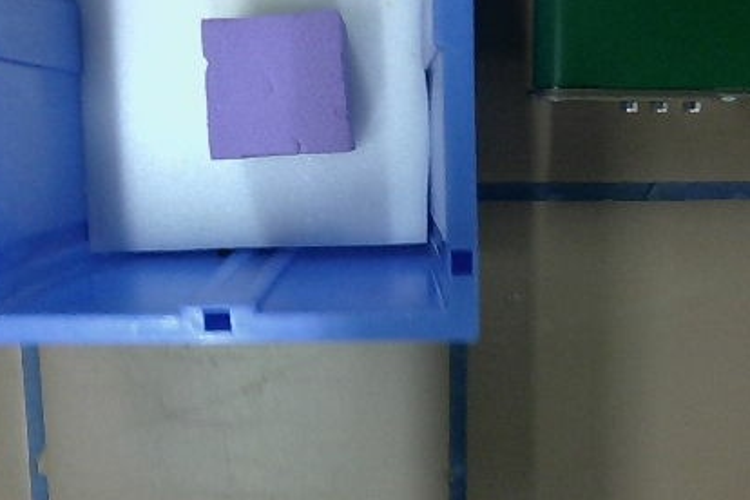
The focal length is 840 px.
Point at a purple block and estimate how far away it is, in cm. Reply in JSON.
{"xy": [278, 78], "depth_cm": 37.7}
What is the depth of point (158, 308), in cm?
34.0
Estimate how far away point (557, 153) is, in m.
0.451
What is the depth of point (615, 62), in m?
0.373
